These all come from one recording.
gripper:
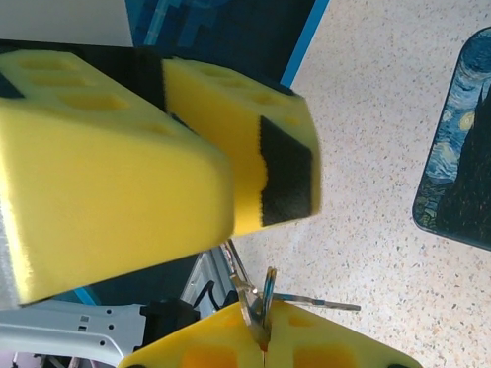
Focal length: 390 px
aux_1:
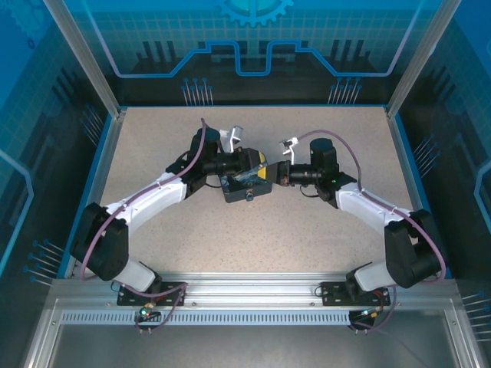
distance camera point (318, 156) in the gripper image From where the picture was taken, point (318, 156) in the gripper image is about 7.2 cm away.
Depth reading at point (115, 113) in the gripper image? Point (115, 113) in the gripper image has a depth from the camera of 6.3 cm.
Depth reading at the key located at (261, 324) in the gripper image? The camera is separated from the key located at (261, 324) in the gripper image by 7.7 cm.
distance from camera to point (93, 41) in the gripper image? Along the camera's viewing axis, point (93, 41) in the gripper image is 12.2 cm out.
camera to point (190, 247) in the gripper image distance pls Looking through the camera, point (190, 247) in the gripper image is about 6.1 cm away.
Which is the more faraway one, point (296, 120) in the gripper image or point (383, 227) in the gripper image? Out of point (296, 120) in the gripper image and point (383, 227) in the gripper image, the one further from the camera is point (383, 227) in the gripper image.
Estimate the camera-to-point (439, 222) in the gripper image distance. Point (439, 222) in the gripper image lies at roughly 21.7 cm from the camera.
